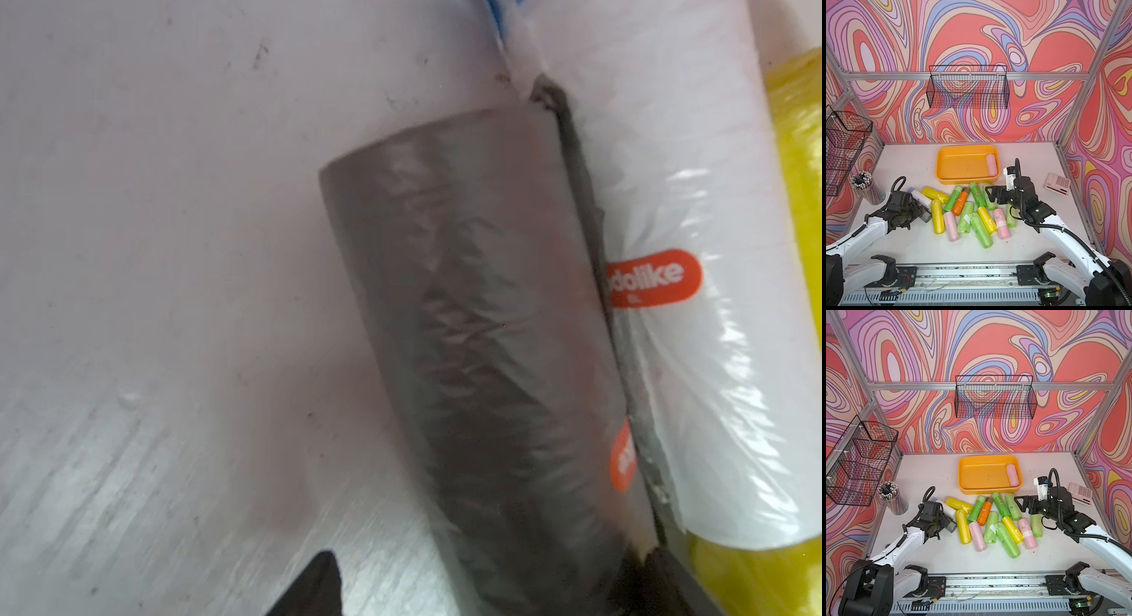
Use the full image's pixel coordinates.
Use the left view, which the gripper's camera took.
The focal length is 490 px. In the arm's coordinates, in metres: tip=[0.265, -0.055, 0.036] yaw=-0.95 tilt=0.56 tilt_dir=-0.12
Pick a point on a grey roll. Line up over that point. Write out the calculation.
Grey roll: at (462, 333)
Going straight down, the gripper lands at: (484, 581)
Gap right in the picture ≈ -0.009 m
Gap up in the picture ≈ 0.047 m
Picture right, in the arm's axes = (cos(yaw), sin(yaw)) = (cos(-0.95), sin(-0.95)) = (0.582, -0.813)
Picture up, in the arm's axes = (-sin(yaw), cos(yaw)) = (0.813, 0.582)
Move = gap right × picture right + gap up × picture up = -0.009 × (0.582, -0.813) + 0.047 × (0.813, 0.582) = (0.033, 0.035) m
Goal = tip + move = (0.265, -0.055) + (0.033, 0.035) = (0.298, -0.020) m
Length of the move = √(0.033² + 0.035²) = 0.048 m
Already lined up (within 0.02 m)? 0.048 ≥ 0.02, so no
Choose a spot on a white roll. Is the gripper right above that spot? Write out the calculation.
White roll: at (689, 257)
Going straight down, the gripper lands at: (484, 581)
Gap right in the picture ≈ 0.038 m
Gap up in the picture ≈ 0.059 m
Picture right, in the arm's axes = (cos(yaw), sin(yaw)) = (cos(-0.95), sin(-0.95)) = (0.582, -0.813)
Picture up, in the arm's axes = (-sin(yaw), cos(yaw)) = (0.813, 0.582)
Move = gap right × picture right + gap up × picture up = 0.038 × (0.582, -0.813) + 0.059 × (0.813, 0.582) = (0.070, 0.003) m
Goal = tip + move = (0.265, -0.055) + (0.070, 0.003) = (0.335, -0.052) m
Length of the move = √(0.070² + 0.003²) = 0.070 m
Lined up (within 0.02 m)? 0.070 ≥ 0.02, so no
